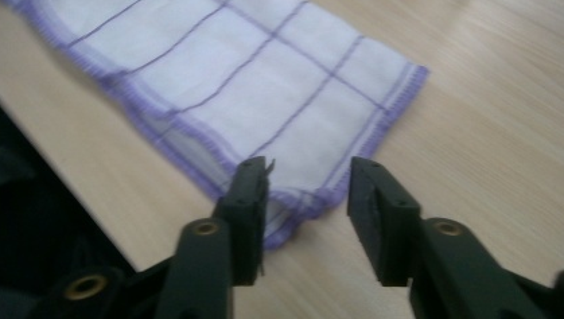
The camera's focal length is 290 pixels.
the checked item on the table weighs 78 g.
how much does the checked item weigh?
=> 78 g
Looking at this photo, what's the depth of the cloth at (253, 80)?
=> Approximately 17.6 cm.
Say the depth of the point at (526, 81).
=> Approximately 18.5 cm.
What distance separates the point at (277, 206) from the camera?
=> Approximately 13.4 cm.
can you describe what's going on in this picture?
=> a white cloth with purple lines and purple edging is lying on a light wood-look surface, partly folded over. two black gripper fingers reach in from the bottom, close to one corner of the cloth. there's a dark area in the lower left.
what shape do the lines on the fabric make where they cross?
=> squares or rectangles, like a grid
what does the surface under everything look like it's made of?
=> it looks like light wood or a wood-effect laminate.
